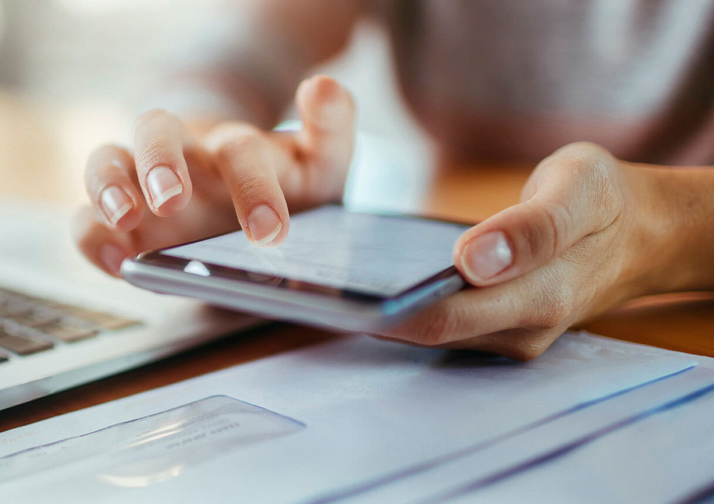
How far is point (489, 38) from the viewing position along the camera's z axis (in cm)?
64

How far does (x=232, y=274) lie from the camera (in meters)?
0.20

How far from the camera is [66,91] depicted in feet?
4.81

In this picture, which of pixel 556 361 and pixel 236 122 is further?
pixel 236 122

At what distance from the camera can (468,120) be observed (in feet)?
2.22

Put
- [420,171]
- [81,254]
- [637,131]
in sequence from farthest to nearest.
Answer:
[420,171] → [637,131] → [81,254]

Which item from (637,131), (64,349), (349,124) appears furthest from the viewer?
(637,131)

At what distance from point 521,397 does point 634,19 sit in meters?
0.49

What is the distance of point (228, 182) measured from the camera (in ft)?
0.96

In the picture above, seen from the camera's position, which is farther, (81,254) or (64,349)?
(81,254)

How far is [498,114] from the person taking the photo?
2.11 ft

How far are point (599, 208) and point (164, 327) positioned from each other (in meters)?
0.22

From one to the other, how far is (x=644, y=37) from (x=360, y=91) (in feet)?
1.48

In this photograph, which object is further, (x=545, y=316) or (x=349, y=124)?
(x=349, y=124)

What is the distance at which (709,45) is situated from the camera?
0.51m

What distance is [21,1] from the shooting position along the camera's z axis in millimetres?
1576

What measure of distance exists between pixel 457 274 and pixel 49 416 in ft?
0.57

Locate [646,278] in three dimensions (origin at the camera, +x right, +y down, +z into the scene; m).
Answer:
(0.17, 0.02, 0.32)

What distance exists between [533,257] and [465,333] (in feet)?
0.13

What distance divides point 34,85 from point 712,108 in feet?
5.47

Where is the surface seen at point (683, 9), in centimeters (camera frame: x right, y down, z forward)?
(31, -23, 51)

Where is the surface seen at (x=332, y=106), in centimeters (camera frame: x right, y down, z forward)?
(-2, -10, 39)

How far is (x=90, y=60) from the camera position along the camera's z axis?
139cm
